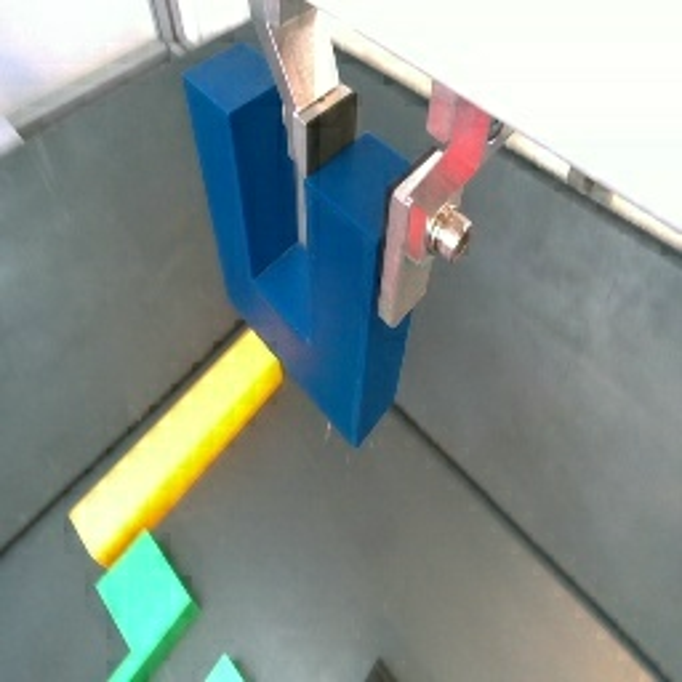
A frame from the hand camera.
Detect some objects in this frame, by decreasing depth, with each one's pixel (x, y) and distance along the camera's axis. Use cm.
- yellow bar: [179, 448]; 36.1 cm
- green block: [142, 592]; 31.4 cm

